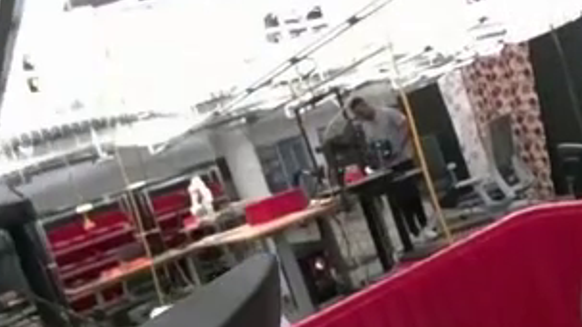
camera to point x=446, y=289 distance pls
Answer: 762 mm
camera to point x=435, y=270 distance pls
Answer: 760 mm
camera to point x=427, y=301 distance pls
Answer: 749 mm
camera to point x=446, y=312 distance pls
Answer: 755 mm
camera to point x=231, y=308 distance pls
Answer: 84 mm
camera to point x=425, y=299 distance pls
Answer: 748 mm
